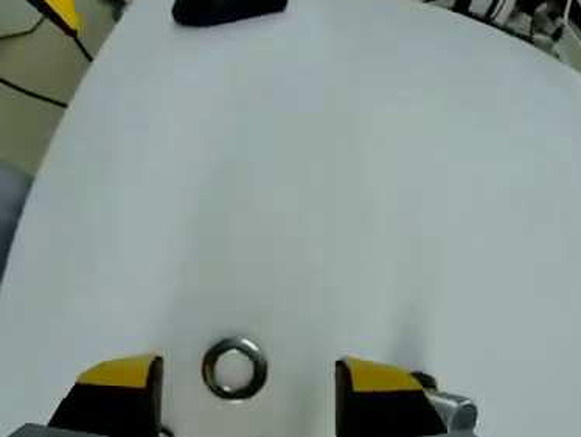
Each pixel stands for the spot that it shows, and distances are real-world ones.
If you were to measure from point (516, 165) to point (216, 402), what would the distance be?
0.282 meters

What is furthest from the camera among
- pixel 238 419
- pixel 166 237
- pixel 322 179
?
pixel 322 179

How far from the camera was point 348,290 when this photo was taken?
7.30 inches

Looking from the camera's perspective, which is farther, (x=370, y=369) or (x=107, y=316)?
(x=107, y=316)

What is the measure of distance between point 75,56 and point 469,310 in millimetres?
1864

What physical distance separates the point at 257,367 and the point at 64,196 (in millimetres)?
172

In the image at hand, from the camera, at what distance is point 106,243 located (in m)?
0.183

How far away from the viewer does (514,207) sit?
8.51 inches

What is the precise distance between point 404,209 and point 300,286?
85mm

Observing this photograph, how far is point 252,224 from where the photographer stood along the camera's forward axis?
195 millimetres

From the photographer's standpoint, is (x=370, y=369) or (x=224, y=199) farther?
(x=224, y=199)

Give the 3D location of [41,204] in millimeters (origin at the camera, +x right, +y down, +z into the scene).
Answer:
(-177, -11, 187)

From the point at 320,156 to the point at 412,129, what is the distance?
0.078 m

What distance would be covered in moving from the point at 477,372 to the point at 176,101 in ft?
0.925

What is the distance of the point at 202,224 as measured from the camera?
192 millimetres

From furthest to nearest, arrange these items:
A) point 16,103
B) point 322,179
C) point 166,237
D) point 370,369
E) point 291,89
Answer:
point 16,103
point 291,89
point 322,179
point 166,237
point 370,369

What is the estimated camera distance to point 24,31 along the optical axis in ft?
4.634

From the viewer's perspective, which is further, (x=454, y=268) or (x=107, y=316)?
(x=454, y=268)

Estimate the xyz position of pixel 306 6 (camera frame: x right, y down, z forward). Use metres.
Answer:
(0.024, -0.208, 0.280)

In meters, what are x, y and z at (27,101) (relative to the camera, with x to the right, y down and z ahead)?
(-1.298, -0.608, 1.198)

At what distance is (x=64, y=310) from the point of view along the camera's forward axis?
164mm

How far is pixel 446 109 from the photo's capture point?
0.243 metres

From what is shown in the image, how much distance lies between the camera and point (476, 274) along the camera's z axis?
19.5 cm
